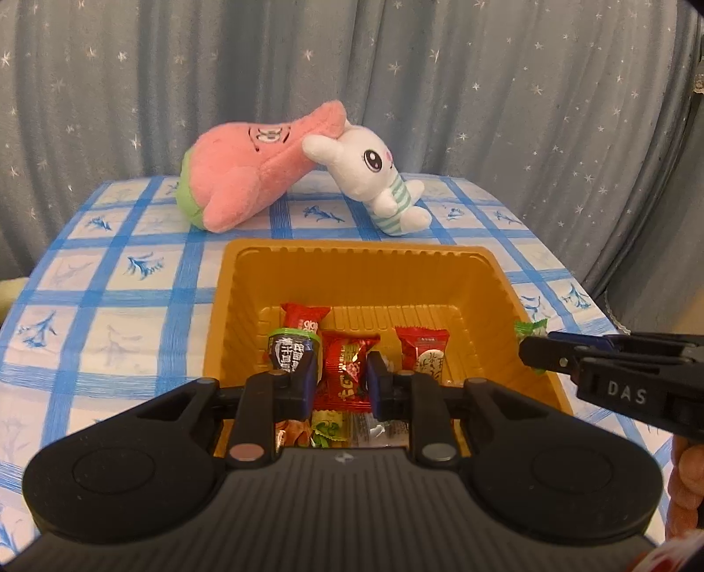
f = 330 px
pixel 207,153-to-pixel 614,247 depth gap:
64.2 cm
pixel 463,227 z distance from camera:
51.4 cm
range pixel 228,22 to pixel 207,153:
32.7 cm
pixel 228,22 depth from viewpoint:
43.8 cm
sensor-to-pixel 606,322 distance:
37.7 cm
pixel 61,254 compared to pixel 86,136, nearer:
pixel 61,254
